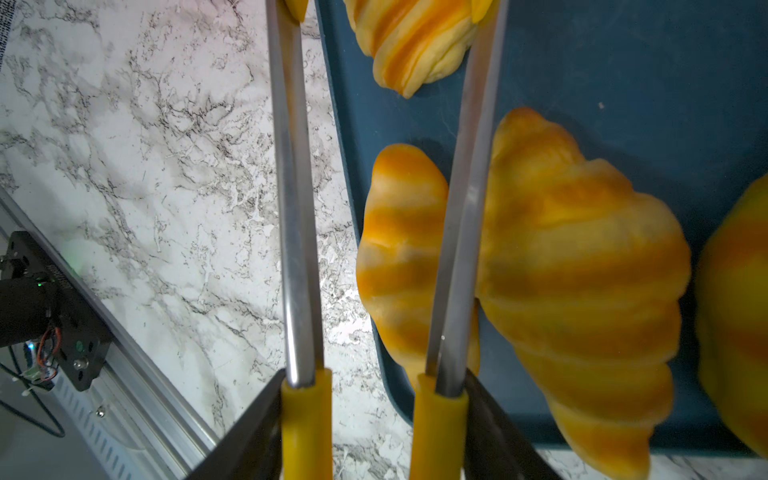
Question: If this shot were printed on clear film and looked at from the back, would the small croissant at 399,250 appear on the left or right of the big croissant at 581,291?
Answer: right

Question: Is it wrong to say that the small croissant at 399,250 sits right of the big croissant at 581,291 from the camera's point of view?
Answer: yes

